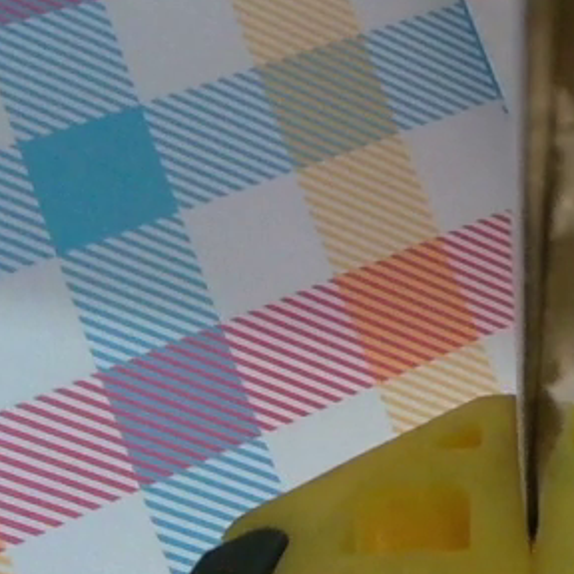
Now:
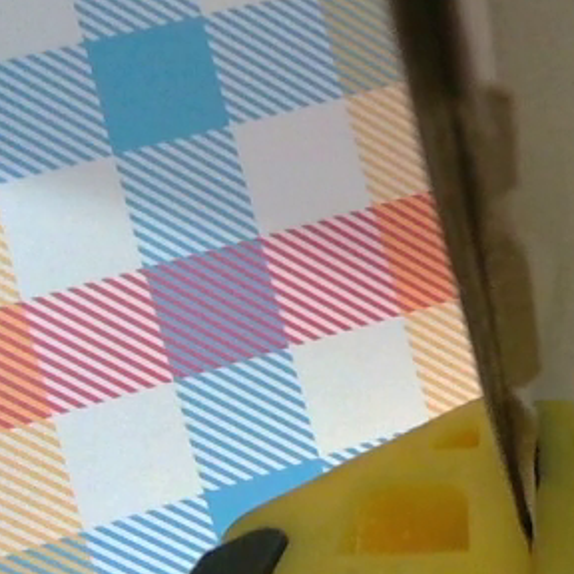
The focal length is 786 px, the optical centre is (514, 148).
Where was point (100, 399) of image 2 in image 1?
[60, 521]
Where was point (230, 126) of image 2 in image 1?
[179, 212]
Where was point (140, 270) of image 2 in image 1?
[95, 374]
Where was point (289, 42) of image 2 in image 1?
[234, 122]
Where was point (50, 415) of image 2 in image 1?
[4, 548]
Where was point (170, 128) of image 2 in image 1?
[116, 222]
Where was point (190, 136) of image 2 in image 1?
[137, 227]
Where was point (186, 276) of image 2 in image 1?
[145, 374]
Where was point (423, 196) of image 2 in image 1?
[386, 261]
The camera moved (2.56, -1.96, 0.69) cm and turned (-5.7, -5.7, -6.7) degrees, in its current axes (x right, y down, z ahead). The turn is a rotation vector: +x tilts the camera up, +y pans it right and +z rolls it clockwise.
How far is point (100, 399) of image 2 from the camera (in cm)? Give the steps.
Match in image 1: (60, 521)
Lens distortion: too large to triangulate
Depth ≈ 57.2 cm
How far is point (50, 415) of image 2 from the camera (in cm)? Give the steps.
Match in image 1: (4, 548)
Lens distortion: too large to triangulate
Depth ≈ 56.6 cm
